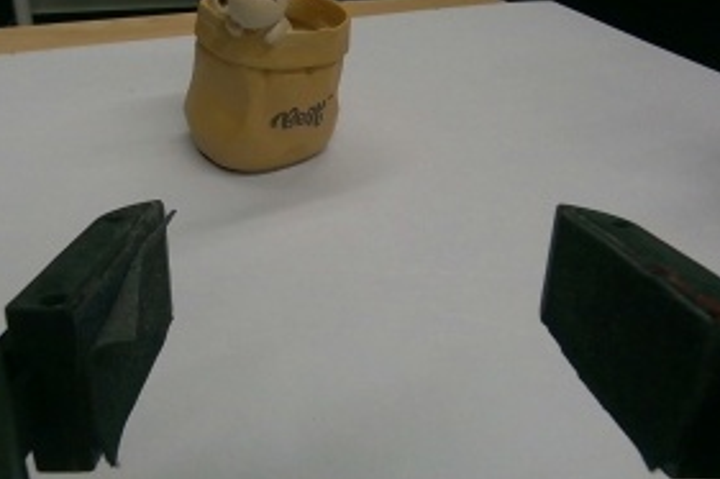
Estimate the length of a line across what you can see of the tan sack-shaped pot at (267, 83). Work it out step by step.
True size ≈ 7.3 cm
Edge pixels: (196, 54), (338, 74)
Size in the image = sqrt((338 - 196)^2 + (74 - 54)^2) = 143 px
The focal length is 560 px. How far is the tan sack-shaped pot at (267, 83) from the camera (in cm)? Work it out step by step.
Distance = focal length * true size / size in the image = 560 * 7.3 / 143 = 28.6 cm
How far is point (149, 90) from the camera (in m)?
0.359
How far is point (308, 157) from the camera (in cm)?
31.4
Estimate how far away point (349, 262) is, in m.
0.254
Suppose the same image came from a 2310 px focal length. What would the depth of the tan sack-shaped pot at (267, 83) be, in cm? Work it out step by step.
Distance = focal length * true size / size in the image = 2310 * 7.3 / 143 = 117.9 cm
